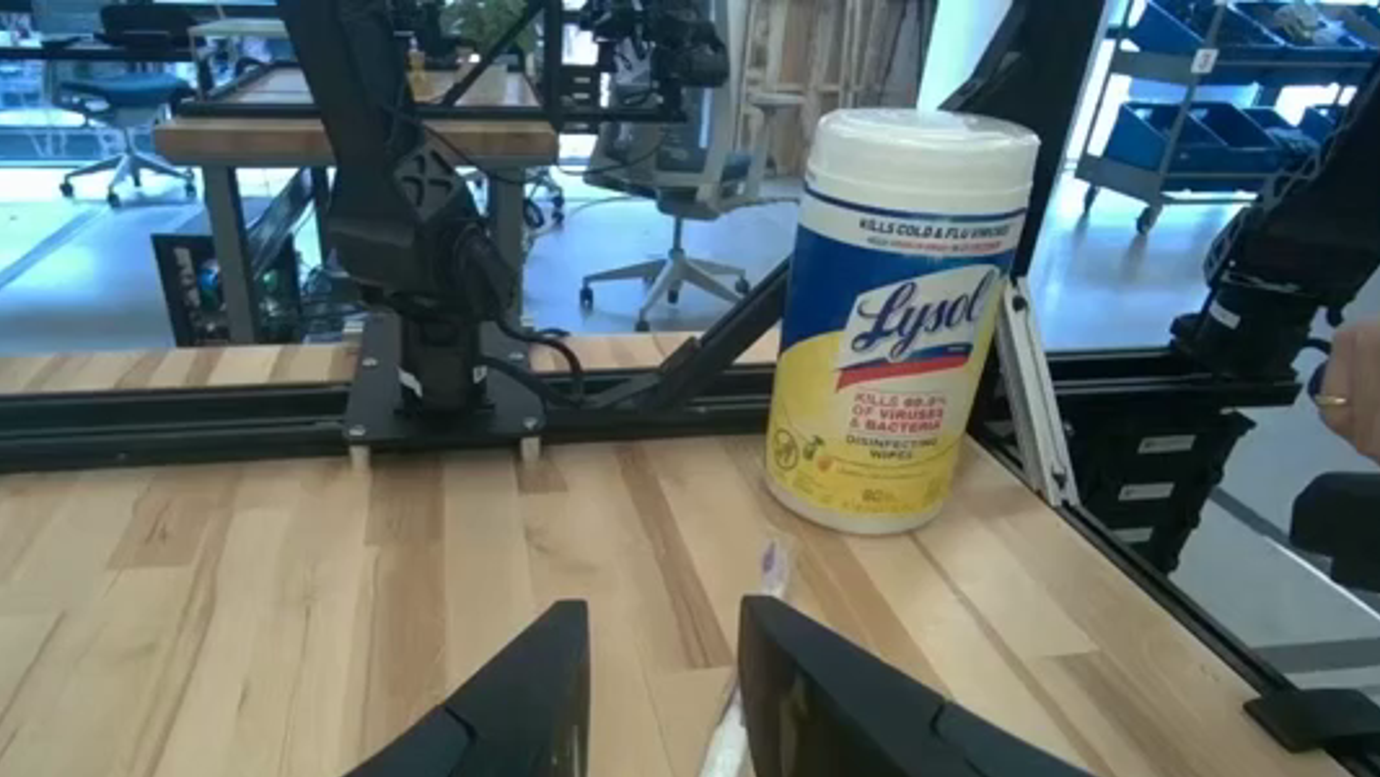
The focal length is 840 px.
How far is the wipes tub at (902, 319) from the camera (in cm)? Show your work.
Actual span: about 10.3 cm
Edges: (787, 303), (992, 336)
Apparent span = sqrt((992 - 787)^2 + (336 - 303)^2) = 208 px
Distance = focal length * actual span / apparent span = 840 * 10.3 / 208 = 41.6 cm
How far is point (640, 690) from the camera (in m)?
0.369
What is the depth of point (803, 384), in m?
0.452
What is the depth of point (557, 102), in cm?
169.6
